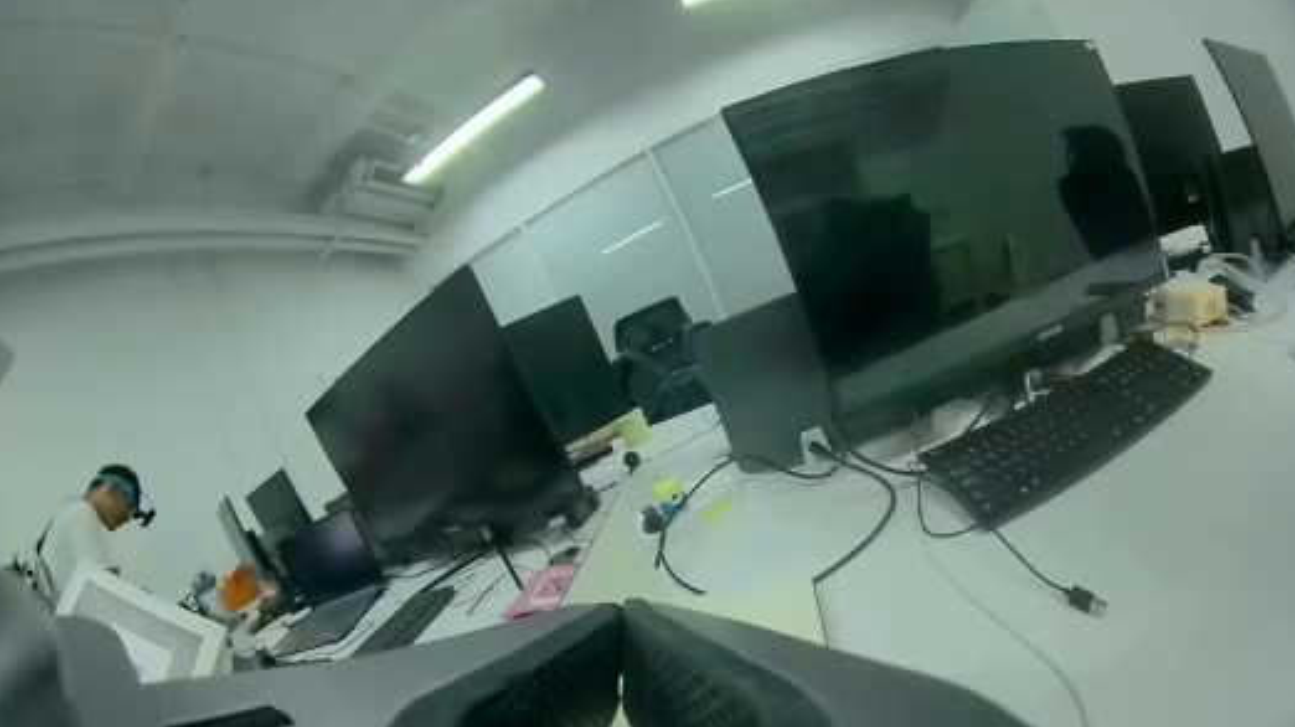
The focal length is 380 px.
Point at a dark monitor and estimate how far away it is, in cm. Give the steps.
Pixel: (554, 343)
Edges: (539, 310), (595, 430)
Size in pixels = √((595 − 539)² + (430 − 310)²) = 132 px
True size ≈ 39.2 cm
Depth = focal length × true size ÷ size in pixels = 380 × 39.2 ÷ 132 = 112.8 cm
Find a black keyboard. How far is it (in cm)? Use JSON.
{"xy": [400, 631], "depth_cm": 56.0}
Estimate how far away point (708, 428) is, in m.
1.016
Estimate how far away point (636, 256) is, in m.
3.045
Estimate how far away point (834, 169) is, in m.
0.332
